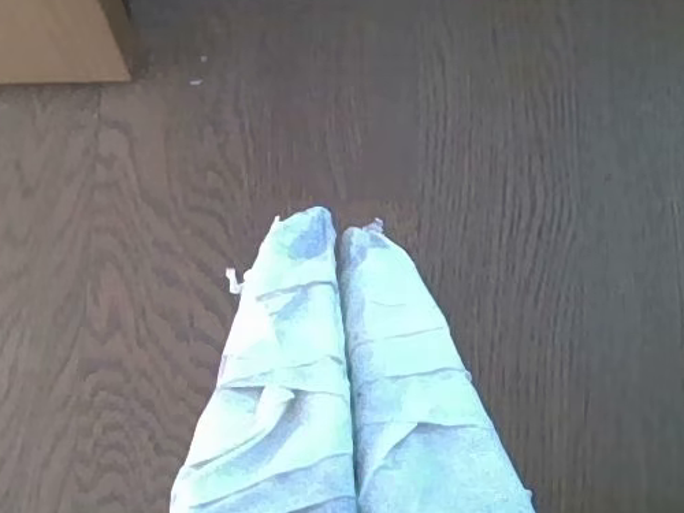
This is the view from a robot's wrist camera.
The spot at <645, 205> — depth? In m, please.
Roughly 0.740 m from the viewpoint.

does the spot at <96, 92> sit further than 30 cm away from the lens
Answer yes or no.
yes

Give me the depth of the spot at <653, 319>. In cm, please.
It's roughly 71.7 cm from the lens.

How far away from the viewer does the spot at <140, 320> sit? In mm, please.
About 688 mm from the camera.

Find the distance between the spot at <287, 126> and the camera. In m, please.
Roughly 0.736 m.

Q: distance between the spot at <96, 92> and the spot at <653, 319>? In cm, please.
They're about 48.1 cm apart.

